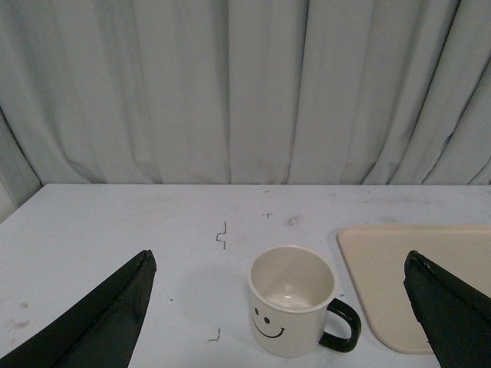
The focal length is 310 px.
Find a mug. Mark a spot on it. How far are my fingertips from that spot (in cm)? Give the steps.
Where the fingertips would meet: at (272, 252), depth ~ 10.2 cm
Mug: at (292, 280), depth ~ 37.7 cm
Forward = object depth - fingertip depth = 37.7 - 10.2 = 27.5 cm
Right of the fingertips ~ 5.0 cm
Down from the fingertips ~ 9.2 cm
Distance = sqrt(forward**2 + right**2 + down**2) = sqrt(27.5**2 + 5.0**2 + 9.2**2) = 29.4 cm
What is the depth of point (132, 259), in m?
0.092
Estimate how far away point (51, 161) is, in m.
0.601
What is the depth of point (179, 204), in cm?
58.5
